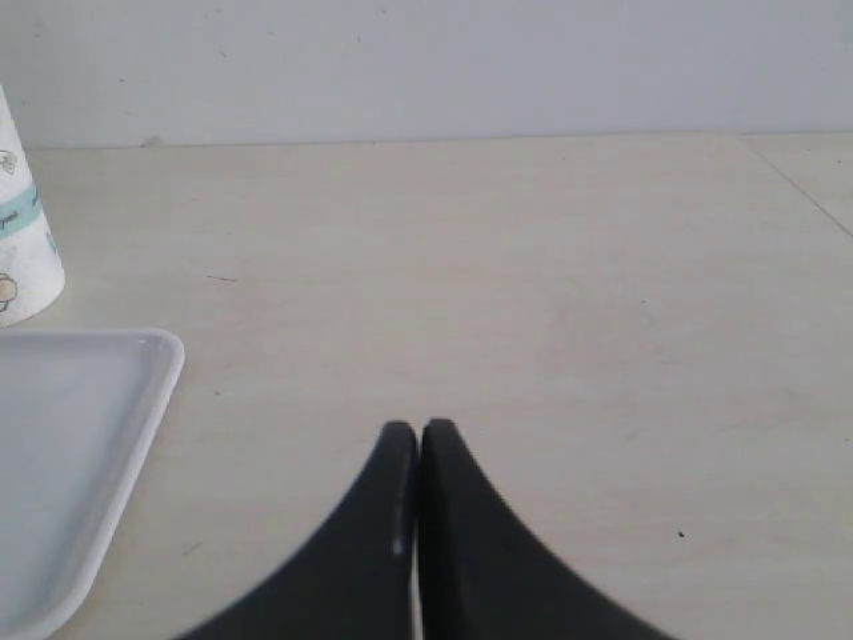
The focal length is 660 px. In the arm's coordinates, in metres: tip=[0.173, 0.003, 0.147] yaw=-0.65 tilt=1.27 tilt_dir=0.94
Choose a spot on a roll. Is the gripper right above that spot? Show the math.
Roll: pixel (20, 227)
Where the gripper would land: below the picture
Error right in the picture ~ -0.247 m
Error up in the picture ~ 0.268 m
Picture right, in the arm's axes = (cos(yaw), sin(yaw)) = (cos(-0.65), sin(-0.65)) = (0.796, -0.605)
Picture up, in the arm's axes = (-sin(yaw), cos(yaw)) = (0.605, 0.796)
Move = error right * picture right + error up * picture up = -0.247 * (0.796, -0.605) + 0.268 * (0.605, 0.796) = (-0.034, 0.363) m
Goal = tip + move = (0.173, 0.003) + (-0.034, 0.363) = (0.139, 0.366) m
Distance to move = sqrt((-0.034)**2 + 0.363**2) = 0.365 m
Lined up (within 0.02 m)? 0.365 >= 0.02, so no
